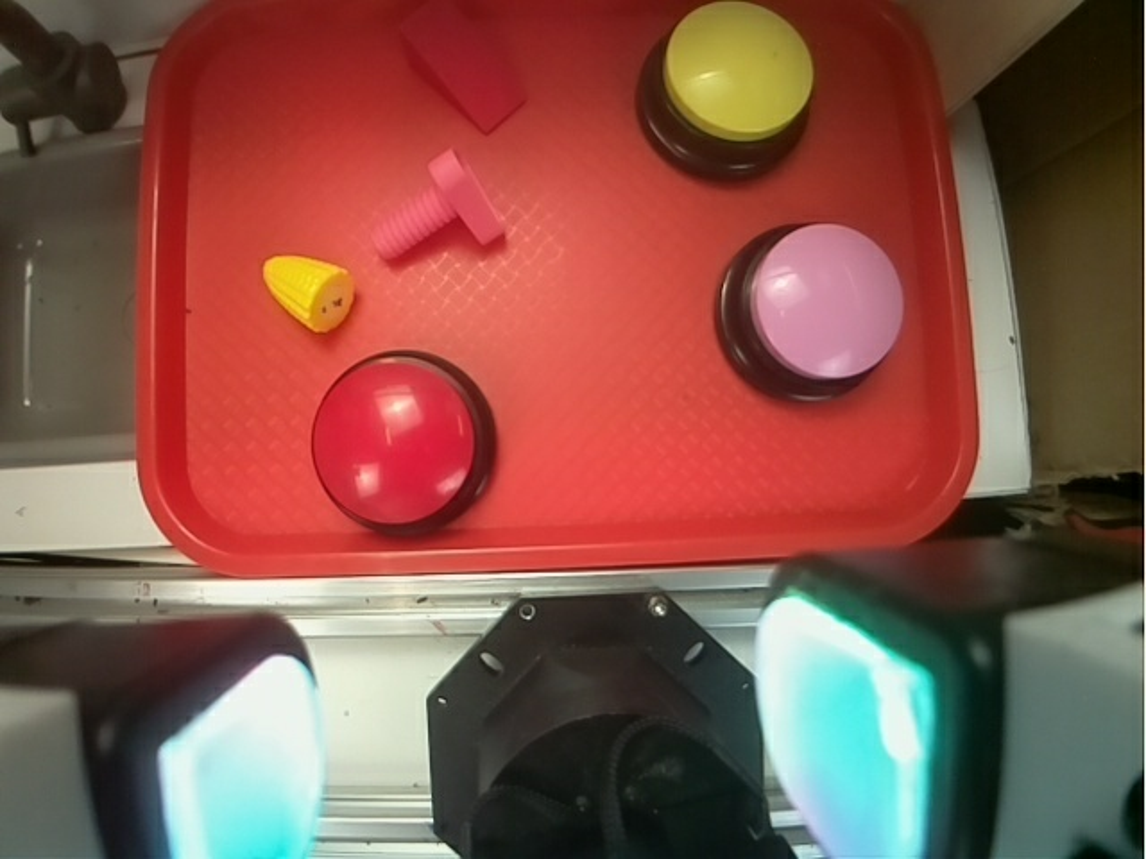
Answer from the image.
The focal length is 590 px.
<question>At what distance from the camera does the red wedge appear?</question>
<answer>Approximately 28.3 cm</answer>
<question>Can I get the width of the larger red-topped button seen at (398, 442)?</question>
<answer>Approximately 8.2 cm</answer>
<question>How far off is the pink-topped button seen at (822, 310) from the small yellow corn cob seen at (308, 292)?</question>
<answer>Approximately 23.2 cm</answer>
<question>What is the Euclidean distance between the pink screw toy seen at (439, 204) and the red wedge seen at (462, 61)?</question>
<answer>Approximately 8.0 cm</answer>
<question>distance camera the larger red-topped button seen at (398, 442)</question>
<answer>Approximately 25.6 cm</answer>
